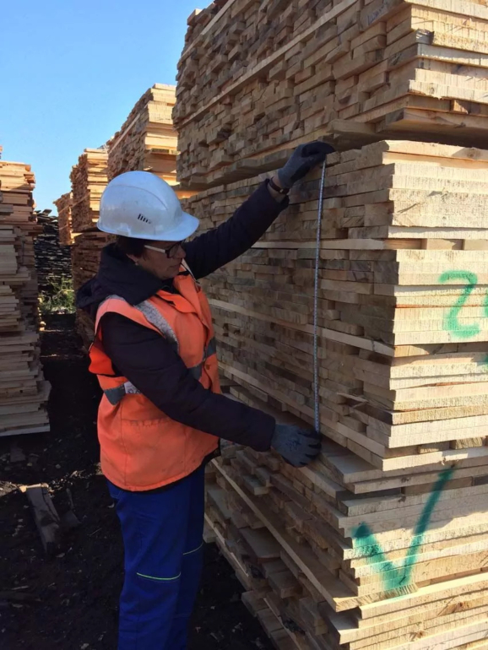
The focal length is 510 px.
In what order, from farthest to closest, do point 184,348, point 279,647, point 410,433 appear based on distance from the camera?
point 279,647, point 184,348, point 410,433

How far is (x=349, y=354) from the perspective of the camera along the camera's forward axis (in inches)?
88.7

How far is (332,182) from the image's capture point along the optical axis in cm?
228

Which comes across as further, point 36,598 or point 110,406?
point 36,598

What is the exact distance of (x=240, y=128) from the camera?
337 cm

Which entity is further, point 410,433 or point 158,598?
point 158,598

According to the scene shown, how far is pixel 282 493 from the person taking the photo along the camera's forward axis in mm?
2906

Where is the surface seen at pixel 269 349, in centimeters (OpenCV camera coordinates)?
(15, 14, 299)

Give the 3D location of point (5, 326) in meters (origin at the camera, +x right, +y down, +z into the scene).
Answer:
(-2.90, 0.02, 6.26)

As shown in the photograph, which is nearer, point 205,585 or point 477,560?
point 477,560

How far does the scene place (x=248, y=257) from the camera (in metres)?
3.20

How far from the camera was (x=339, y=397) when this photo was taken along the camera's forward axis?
2314 mm

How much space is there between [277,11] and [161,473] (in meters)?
2.56

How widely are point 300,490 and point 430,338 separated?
1133mm

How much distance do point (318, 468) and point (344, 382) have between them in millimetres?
463

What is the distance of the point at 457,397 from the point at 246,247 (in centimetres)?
139

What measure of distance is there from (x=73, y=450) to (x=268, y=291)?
454cm

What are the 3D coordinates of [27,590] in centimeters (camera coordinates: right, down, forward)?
(-165, 202, 391)

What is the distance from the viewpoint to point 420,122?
2016mm

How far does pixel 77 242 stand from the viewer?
12406 mm

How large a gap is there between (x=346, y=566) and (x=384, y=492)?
1.23 feet

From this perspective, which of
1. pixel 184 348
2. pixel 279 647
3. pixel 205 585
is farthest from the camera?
pixel 205 585

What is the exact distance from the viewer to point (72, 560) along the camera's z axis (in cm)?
426
